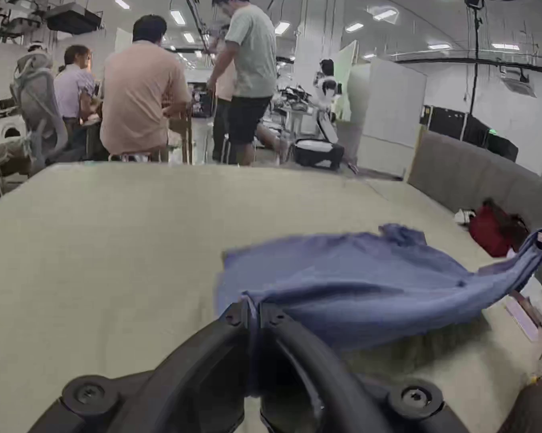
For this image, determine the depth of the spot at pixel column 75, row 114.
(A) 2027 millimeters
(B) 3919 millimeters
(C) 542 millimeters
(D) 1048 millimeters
(D) 1048 millimeters

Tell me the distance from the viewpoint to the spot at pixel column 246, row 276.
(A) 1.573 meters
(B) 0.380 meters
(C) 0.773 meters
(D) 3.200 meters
(B) 0.380 meters

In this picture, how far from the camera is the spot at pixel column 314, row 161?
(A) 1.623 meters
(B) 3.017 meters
(B) 3.017 meters

